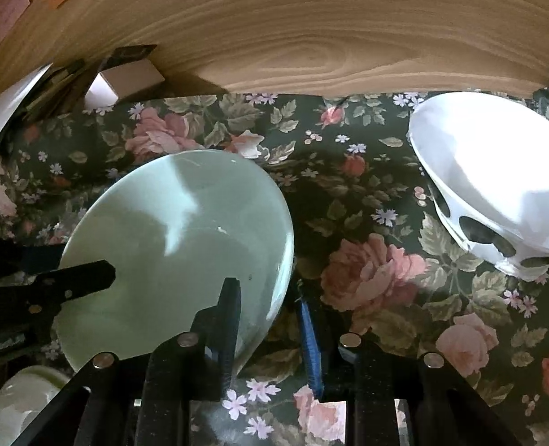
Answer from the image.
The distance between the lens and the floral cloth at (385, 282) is 5 in.
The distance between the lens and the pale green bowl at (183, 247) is 7 in.
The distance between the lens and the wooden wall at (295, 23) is 7 in.
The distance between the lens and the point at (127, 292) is 6 in.
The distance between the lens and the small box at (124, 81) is 7 in.
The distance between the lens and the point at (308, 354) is 3 in.
